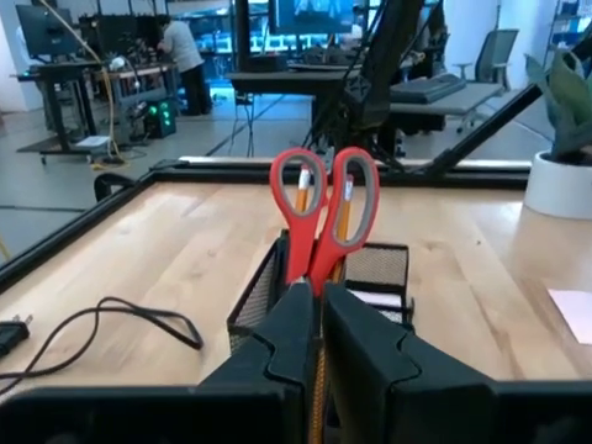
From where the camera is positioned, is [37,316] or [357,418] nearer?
[357,418]

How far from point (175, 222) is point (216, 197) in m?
0.107

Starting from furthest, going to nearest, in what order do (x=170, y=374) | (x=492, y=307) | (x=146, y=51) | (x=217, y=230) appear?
(x=146, y=51) > (x=217, y=230) > (x=492, y=307) > (x=170, y=374)

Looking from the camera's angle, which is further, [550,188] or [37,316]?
[550,188]

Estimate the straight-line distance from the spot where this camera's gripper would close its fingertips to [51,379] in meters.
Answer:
0.300

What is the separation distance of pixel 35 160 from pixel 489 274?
184.84 inches

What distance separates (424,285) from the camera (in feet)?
1.383

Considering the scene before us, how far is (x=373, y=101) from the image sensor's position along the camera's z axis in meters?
0.640

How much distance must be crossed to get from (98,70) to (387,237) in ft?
13.440

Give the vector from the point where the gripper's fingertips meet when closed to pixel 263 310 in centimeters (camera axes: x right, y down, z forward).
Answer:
(-2.5, 3.4, 13.7)

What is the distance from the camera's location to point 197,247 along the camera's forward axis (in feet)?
1.671

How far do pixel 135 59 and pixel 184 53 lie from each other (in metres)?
0.583

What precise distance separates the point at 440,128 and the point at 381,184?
48.0 centimetres

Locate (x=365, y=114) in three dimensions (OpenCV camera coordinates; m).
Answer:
(0.110, -0.172, 0.645)

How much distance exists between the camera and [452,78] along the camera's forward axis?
1377 mm

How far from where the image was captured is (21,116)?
530.0 centimetres

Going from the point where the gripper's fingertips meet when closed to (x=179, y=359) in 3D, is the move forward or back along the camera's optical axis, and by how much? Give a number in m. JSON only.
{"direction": "forward", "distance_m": 0.218}

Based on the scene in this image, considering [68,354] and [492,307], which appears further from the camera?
[492,307]

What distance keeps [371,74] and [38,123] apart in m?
5.882

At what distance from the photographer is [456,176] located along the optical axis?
0.681m

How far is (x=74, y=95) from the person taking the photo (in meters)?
3.882

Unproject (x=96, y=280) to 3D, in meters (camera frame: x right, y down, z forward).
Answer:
(-0.226, 0.066, 0.440)

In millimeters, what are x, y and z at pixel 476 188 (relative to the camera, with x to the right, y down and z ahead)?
(299, -56, 680)

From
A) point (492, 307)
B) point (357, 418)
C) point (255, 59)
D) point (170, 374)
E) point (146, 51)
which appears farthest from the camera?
point (146, 51)

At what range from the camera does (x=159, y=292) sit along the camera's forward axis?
1.363 feet

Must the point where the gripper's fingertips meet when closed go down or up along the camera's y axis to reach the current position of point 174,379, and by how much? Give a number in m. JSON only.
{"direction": "down", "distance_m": 0.104}

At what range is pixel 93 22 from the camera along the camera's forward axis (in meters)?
3.769
